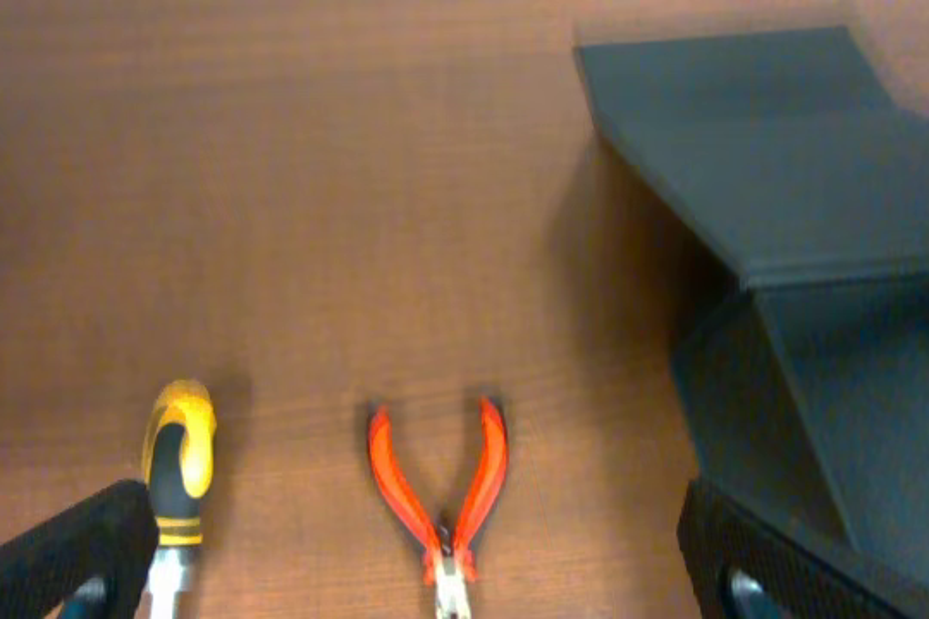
Do we move right or left to line up with the red-orange-handled pliers located at (480,487)?
Right
For alignment with the yellow-and-black-handled screwdriver located at (179,456), is a rightward move of the end effector required? Return a boolean.
False
how far away is the red-orange-handled pliers located at (480,487) from the camera in this shot
Roughly is fine.
Approx. 10 in
Along the gripper's forward direction, how far do the fingertips have left to the yellow-and-black-handled screwdriver located at (179,456)? Roughly is fine.
Approx. 5 in
